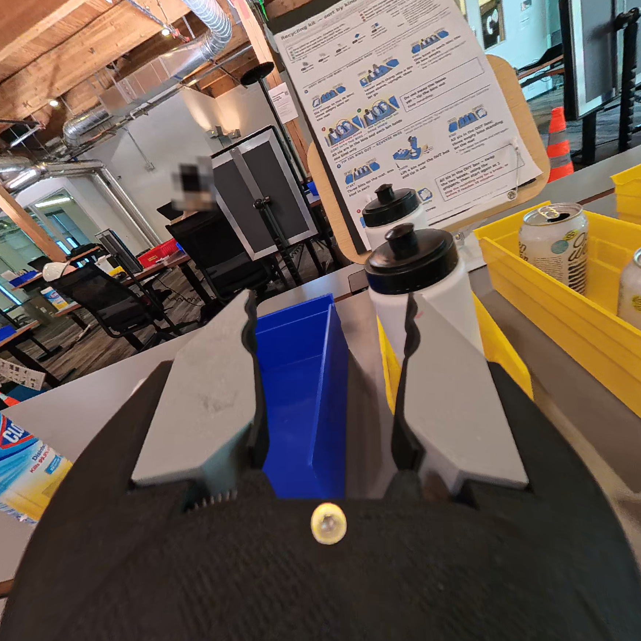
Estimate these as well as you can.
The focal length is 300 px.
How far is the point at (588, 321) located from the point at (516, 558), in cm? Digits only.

28.6

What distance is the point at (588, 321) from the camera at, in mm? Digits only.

245

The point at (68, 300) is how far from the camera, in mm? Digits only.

2897

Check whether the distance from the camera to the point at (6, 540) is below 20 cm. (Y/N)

N.

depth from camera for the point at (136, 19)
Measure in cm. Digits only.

387.9

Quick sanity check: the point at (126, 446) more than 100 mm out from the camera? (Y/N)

N.

